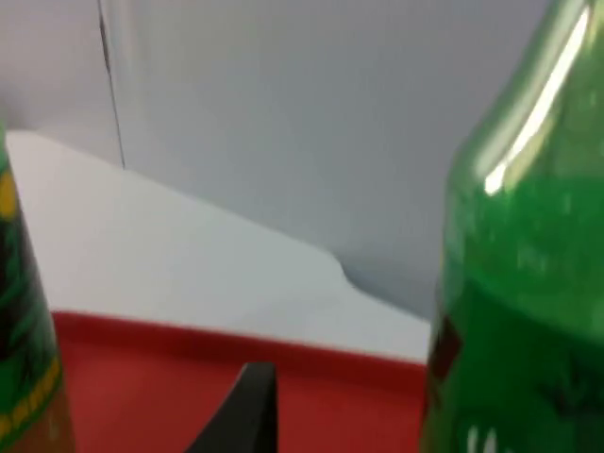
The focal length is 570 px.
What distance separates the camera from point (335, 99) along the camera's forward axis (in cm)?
36.1

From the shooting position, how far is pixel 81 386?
11.29 inches

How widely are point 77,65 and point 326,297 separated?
0.37 metres

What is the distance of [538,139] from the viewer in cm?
28.5

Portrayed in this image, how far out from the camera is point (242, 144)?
439 millimetres

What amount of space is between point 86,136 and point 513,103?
455 millimetres

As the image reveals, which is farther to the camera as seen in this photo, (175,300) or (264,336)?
(175,300)

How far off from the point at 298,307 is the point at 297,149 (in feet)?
0.38

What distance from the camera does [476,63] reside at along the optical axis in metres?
0.29

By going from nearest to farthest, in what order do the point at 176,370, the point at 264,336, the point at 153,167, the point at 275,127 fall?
the point at 176,370 < the point at 264,336 < the point at 275,127 < the point at 153,167

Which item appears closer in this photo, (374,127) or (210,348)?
(210,348)

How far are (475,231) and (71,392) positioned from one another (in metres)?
0.23

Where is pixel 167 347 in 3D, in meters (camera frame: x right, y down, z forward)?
(-0.071, 0.056, 0.308)

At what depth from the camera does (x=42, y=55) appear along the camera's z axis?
59.8cm

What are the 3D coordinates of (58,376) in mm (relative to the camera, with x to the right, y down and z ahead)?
(-61, 33, 145)

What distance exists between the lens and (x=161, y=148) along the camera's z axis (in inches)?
20.22

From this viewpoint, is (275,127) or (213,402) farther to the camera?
(275,127)

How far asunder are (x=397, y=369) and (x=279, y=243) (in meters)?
0.17

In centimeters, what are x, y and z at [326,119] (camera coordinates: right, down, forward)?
(1.6, -8.0, 37.3)

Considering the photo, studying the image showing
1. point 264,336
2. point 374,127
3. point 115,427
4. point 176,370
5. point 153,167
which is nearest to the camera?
point 115,427

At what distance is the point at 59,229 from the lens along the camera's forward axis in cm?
44.9

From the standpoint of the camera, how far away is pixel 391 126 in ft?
1.12

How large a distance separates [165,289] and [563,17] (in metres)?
0.27
